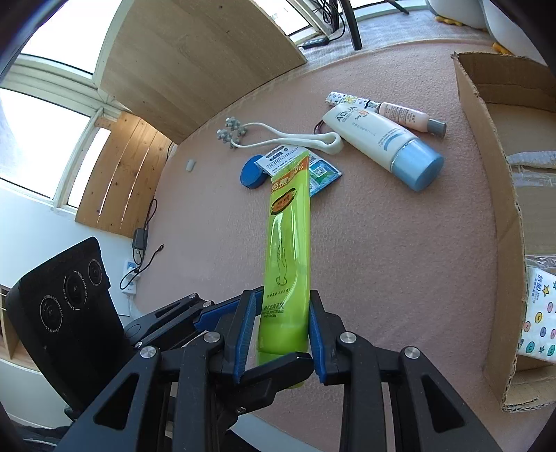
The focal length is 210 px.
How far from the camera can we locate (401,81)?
0.580 ft

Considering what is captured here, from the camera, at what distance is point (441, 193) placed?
0.140 metres

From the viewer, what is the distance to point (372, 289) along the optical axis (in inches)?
6.47

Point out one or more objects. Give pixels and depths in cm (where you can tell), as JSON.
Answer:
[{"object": "small pink bottle", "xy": [409, 117], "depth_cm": 15.2}, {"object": "lime-green hand cream tube", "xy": [287, 256], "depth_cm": 12.1}, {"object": "tissue pack", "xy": [538, 327]}, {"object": "blue cap", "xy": [418, 165], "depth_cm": 13.4}, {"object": "open cardboard box", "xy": [496, 208]}]

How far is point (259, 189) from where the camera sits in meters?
0.291

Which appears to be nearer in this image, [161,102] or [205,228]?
[205,228]

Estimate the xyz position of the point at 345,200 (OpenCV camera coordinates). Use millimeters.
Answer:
(66, -40, 201)

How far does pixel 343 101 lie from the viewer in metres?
0.217

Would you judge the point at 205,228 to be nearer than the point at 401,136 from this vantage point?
No

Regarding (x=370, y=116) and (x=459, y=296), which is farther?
(x=370, y=116)

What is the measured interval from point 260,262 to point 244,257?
3.2 cm

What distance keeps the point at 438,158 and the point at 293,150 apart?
0.584 feet

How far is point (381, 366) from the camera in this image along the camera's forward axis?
0.065 metres

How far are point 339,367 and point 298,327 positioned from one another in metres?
0.038

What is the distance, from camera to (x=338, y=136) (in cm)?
20.0

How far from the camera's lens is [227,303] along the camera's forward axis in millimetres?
137

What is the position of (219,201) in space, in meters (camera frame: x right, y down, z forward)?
(-0.102, -0.068, 0.353)

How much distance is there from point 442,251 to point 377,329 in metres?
0.082
